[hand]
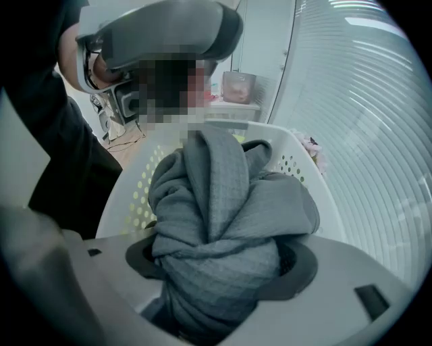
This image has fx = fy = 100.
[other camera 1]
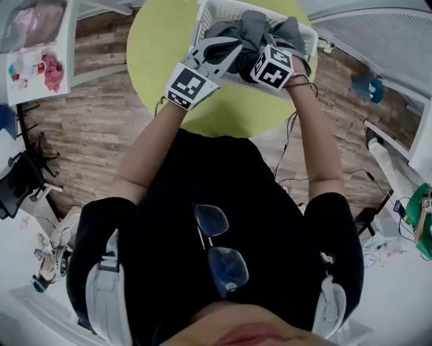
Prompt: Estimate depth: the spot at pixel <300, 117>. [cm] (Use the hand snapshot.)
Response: ~36.8 cm

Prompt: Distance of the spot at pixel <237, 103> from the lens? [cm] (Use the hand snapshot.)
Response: ~73.0 cm

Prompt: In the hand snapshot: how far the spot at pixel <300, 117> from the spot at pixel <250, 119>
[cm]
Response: ~51.6 cm

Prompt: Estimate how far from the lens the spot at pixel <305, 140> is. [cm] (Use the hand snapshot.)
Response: ~21.8 cm

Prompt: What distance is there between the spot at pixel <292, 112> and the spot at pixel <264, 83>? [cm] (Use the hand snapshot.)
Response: ~41.2 cm

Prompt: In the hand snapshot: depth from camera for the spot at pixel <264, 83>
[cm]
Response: ~59.0 cm

